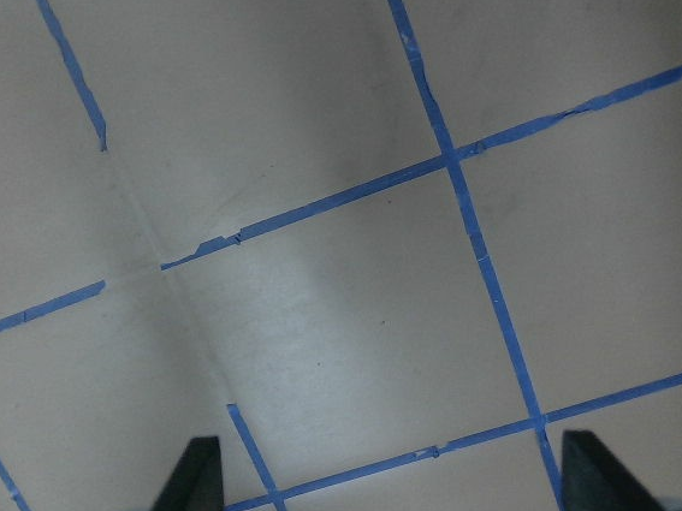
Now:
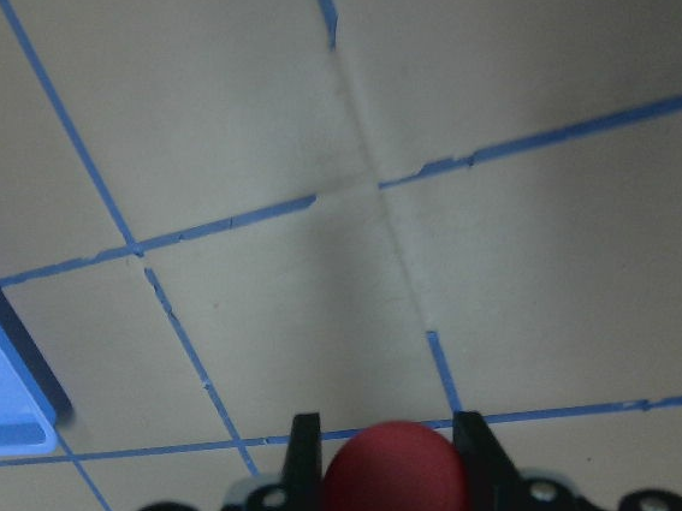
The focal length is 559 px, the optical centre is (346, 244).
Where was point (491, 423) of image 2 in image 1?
[303, 492]
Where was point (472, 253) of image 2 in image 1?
[254, 322]
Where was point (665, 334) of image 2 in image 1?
[433, 380]
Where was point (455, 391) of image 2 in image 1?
[263, 463]
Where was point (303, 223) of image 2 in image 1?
[95, 309]
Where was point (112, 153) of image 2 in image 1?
out of view
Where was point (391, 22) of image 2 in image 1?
[151, 123]
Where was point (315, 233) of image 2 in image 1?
[108, 319]
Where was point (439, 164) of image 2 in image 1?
[212, 242]
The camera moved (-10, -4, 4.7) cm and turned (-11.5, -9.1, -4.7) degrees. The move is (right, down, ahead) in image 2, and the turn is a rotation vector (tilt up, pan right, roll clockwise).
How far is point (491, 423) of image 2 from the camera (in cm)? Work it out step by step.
Same point in image 1: (303, 492)
Lens distortion: small
Without the rotation = (303, 492) rotated by (11.5, 9.1, 4.7) degrees = (378, 366)
Shift in x = 378 − 491 = -113 px
Pixels from centre = 378 − 346 = 32 px
Depth = (focal length × move right − pixels from centre × move ahead) ÷ shift = (559 × (-10) − 32 × 4.7) ÷ (-113) = (-5590 − 150.4) ÷ (-113) = -5740.4 ÷ (-113) = 50.8 cm
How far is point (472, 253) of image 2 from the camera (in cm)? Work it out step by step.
Same point in image 1: (254, 322)
Lens distortion: small
Without the rotation = (254, 322) rotated by (11.5, 9.1, 4.7) degrees = (343, 205)
Shift in x = 343 − 472 = -129 px
Pixels from centre = 343 − 346 = -3 px
Depth = (focal length × move right − pixels from centre × move ahead) ÷ shift = (559 × (-10) − (-3) × 4.7) ÷ (-129) = (-5590 − (-14.1)) ÷ (-129) = -5575.9 ÷ (-129) = 43.2 cm
